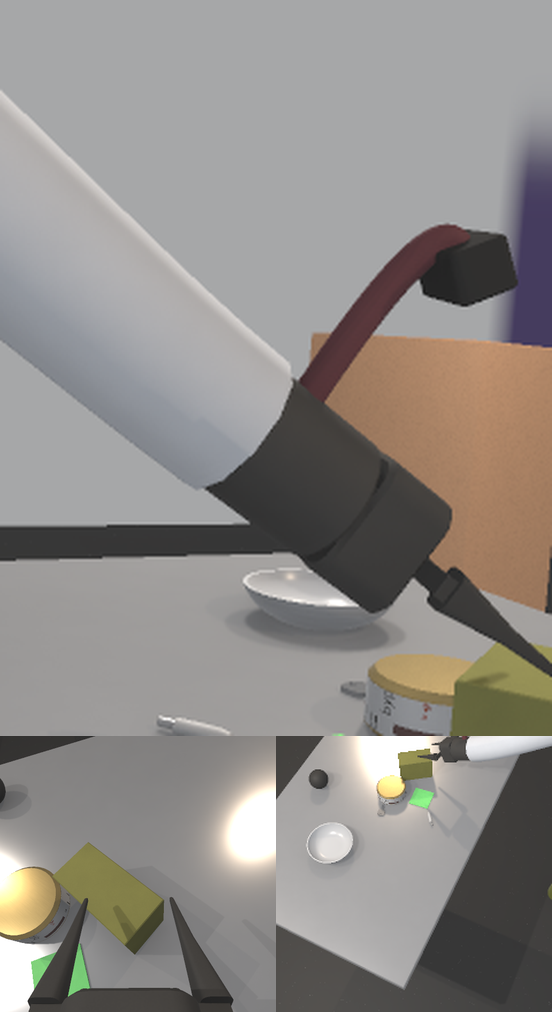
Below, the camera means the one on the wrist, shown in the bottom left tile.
real distance the can seen at <28, 906> to the block seen at <113, 896> - 0.106 m.
depth to the block seen at <113, 896> - 0.186 m.
depth to the can seen at <28, 906> - 0.229 m.
d(the point at <40, 785>, the point at <203, 929>) - 0.336 m.
more remote of the point at <40, 785> and the point at <210, 889> - The point at <40, 785>.
more distant of the point at <60, 921> / the point at <231, 756> - The point at <231, 756>.
the point at <105, 850> behind the point at <203, 929> (depth) - 0.056 m.
